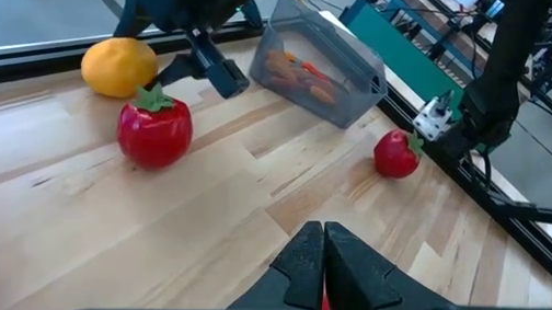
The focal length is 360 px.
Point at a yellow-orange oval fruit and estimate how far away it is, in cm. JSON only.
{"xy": [119, 60], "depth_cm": 33.4}
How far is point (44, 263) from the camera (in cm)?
24.9
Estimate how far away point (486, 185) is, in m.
0.628
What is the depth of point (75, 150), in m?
0.310
